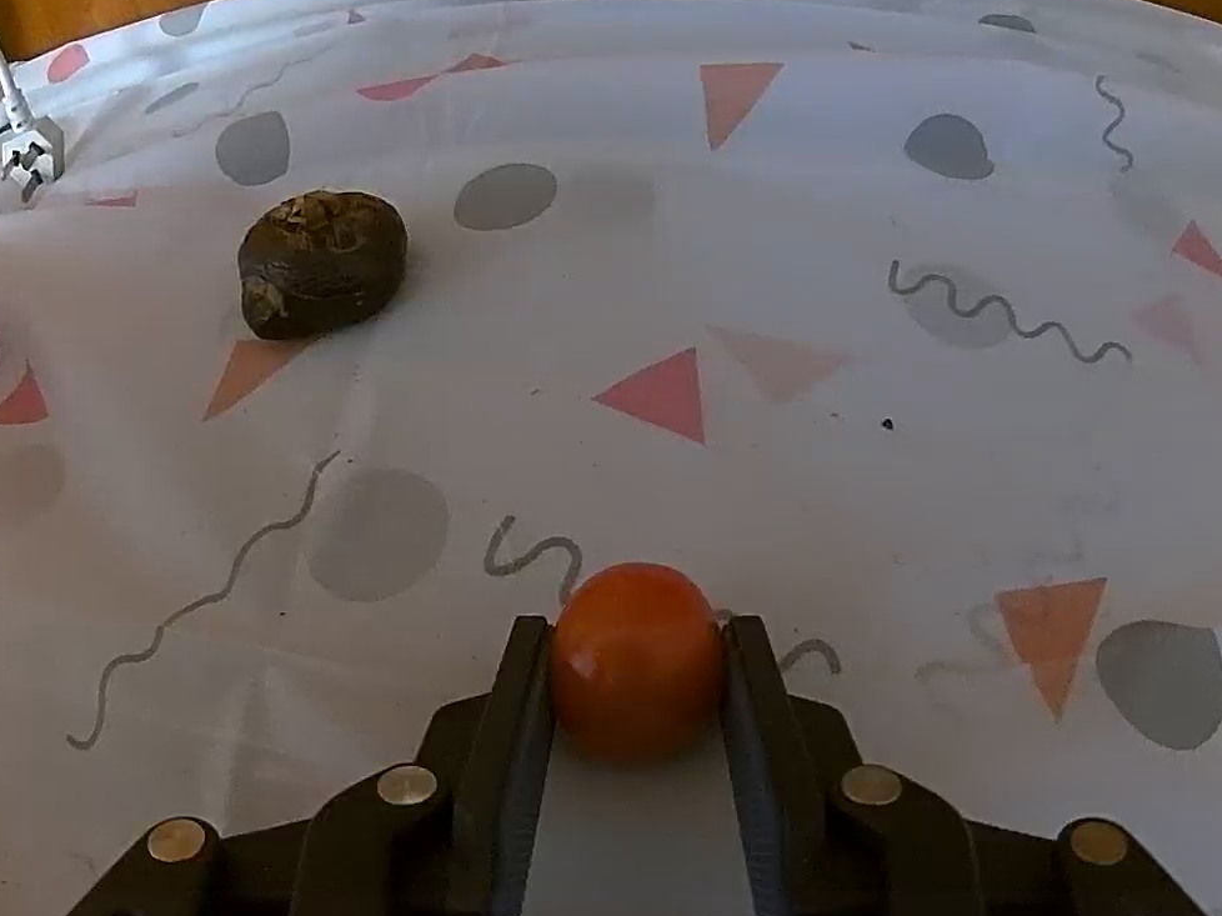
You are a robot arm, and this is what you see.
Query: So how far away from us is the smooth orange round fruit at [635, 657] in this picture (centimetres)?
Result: roughly 10.4 cm
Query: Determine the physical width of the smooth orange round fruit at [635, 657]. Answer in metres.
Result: roughly 0.025 m
